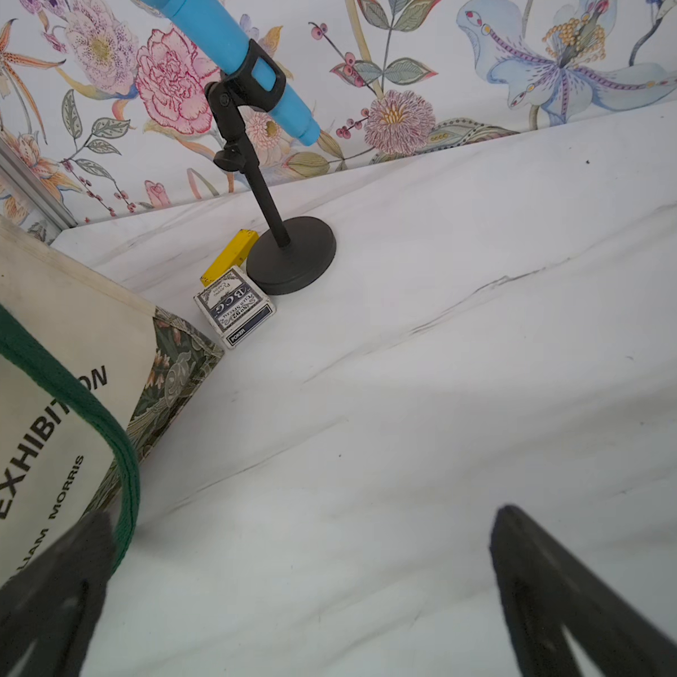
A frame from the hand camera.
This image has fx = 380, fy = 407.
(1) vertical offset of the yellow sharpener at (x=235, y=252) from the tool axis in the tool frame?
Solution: Go 5.1 cm down.
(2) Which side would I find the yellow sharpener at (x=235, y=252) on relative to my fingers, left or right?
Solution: left
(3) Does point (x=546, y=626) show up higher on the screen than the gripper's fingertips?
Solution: No.
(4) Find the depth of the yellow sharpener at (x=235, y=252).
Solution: The depth is 48.2 cm.
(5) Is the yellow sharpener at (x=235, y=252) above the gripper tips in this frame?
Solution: Yes.
